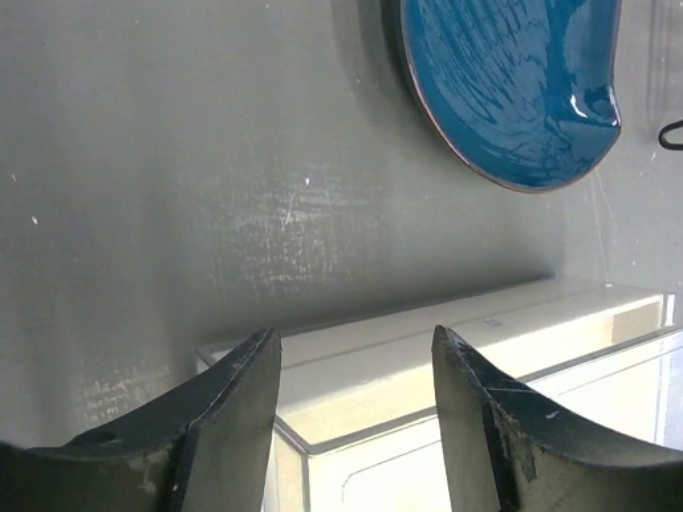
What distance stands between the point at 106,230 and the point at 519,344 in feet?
0.57

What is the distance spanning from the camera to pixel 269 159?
0.714 ft

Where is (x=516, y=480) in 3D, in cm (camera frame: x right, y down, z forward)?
(2.5, 3.2, 7.1)

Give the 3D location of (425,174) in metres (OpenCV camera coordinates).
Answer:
(0.042, -0.041, 0.260)

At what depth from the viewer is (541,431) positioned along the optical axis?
0.08m

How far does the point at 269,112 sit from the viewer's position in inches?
8.48

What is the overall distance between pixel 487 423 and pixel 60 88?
17.2 cm

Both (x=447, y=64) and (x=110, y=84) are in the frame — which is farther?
(x=447, y=64)

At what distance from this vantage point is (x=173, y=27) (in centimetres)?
19.3

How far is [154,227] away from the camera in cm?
19.7

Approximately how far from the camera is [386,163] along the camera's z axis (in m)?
0.25

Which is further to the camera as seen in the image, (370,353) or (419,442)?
(370,353)

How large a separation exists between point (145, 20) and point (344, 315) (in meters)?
0.14

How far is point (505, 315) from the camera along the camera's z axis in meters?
0.25

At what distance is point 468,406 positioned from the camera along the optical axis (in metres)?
0.10

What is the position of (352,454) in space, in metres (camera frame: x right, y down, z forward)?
(0.003, 0.058, 0.149)

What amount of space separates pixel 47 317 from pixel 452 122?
185 mm

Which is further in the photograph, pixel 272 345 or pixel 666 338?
pixel 666 338

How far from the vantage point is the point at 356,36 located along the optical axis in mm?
232

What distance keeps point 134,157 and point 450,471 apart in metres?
0.15

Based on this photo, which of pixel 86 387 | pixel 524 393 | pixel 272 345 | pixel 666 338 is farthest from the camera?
pixel 666 338

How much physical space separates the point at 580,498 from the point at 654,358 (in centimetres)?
22.6

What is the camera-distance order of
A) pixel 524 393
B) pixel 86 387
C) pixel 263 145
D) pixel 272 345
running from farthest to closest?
pixel 263 145 → pixel 86 387 → pixel 272 345 → pixel 524 393
